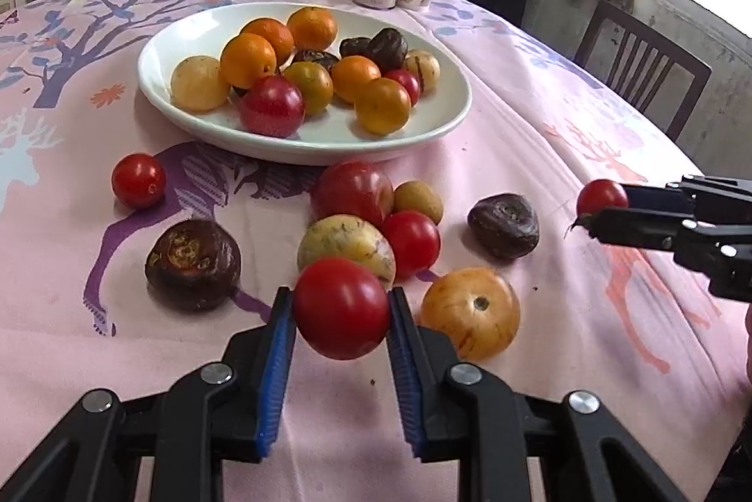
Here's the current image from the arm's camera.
If the red tomato at (339, 302) were spun around to face directly toward the cherry tomato at (139, 178), which side of the picture would it be facing, left or right?
[A] right [B] left
B
Suppose the robot is aiming for the cherry tomato at (139, 178) but is positioned above the red tomato at (339, 302) by mistake. To fix this, should it move left or right?
[A] right [B] left
B
Reading the image line by line, starting at the top like a page of text, which of the cherry tomato at (139, 178) or the red tomato at (339, 302) comes later?
[A] the cherry tomato [B] the red tomato
B
If a horizontal line swept down the image from its top edge, which would it touch first, the cherry tomato at (139, 178) or the red tomato at (339, 302)?
[A] the red tomato [B] the cherry tomato
B
